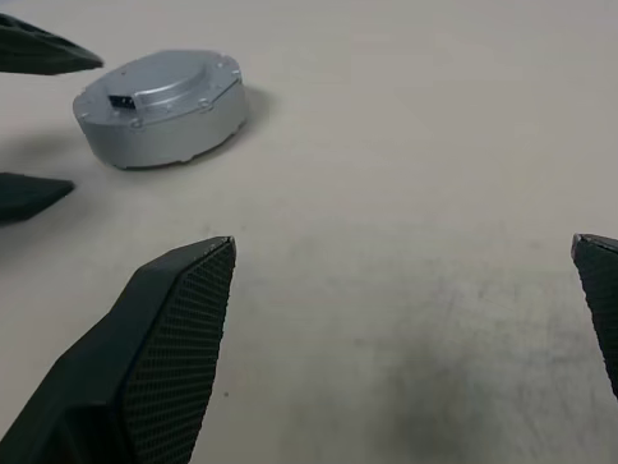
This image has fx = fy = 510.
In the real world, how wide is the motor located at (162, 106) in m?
0.088 m
